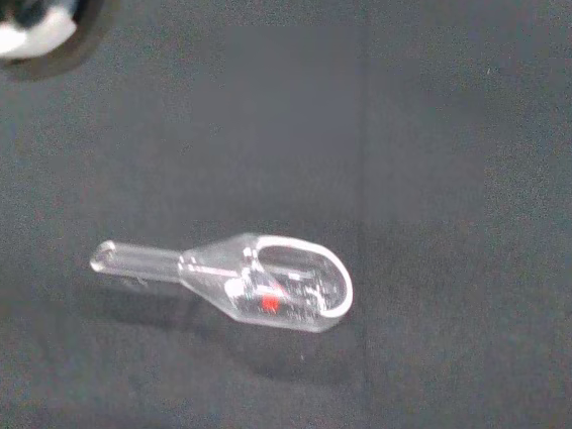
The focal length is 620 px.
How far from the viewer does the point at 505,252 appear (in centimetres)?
32.1

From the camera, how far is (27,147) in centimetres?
30.2

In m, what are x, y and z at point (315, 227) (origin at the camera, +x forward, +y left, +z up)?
(0.306, -0.015, -0.007)

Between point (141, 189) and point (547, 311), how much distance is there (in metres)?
0.205

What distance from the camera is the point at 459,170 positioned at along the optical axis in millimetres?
357

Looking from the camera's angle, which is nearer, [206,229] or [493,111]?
[206,229]

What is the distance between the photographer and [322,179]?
329 millimetres

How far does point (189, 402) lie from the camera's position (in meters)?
0.236

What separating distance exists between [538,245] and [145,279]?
20.5 cm

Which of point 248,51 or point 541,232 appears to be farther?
point 248,51

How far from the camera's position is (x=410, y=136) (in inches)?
14.49

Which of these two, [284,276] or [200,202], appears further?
[200,202]

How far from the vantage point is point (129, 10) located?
393 mm

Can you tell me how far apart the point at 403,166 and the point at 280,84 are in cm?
9.1

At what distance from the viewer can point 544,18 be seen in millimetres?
503

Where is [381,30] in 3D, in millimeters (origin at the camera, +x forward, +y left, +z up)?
(440, -68, 132)

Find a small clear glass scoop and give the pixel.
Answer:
(260, 282)

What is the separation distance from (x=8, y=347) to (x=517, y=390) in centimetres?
20.9
